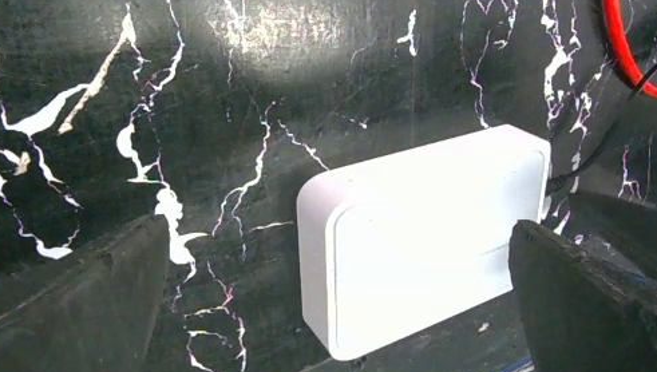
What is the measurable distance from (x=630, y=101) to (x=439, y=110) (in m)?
0.12

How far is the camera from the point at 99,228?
0.575 ft

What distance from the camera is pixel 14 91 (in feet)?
0.49

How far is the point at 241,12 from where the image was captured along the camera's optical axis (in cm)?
16.9

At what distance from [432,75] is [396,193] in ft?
0.16

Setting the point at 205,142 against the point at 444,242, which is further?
the point at 444,242

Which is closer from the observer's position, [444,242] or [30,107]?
[30,107]

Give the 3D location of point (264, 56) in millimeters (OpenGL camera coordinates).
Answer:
(-20, 40, -179)

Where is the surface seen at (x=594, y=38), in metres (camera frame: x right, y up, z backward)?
(0.118, 0.065, -0.249)

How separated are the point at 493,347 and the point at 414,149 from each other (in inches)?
5.68

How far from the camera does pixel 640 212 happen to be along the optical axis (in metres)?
0.24

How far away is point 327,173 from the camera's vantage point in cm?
20.5

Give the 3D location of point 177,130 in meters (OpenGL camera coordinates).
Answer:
(-0.045, 0.017, -0.175)

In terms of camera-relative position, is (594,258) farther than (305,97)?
No

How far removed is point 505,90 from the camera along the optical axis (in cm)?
23.5

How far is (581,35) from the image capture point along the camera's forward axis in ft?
0.80

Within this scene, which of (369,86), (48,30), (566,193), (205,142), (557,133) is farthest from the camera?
(566,193)

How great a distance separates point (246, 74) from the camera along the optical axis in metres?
0.18

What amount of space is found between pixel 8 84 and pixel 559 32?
0.20m

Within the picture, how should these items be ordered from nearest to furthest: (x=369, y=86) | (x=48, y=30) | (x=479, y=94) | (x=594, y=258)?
1. (x=594, y=258)
2. (x=48, y=30)
3. (x=369, y=86)
4. (x=479, y=94)

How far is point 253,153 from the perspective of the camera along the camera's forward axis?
19.0 centimetres

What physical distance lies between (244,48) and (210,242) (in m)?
0.07

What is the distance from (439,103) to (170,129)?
0.10 m
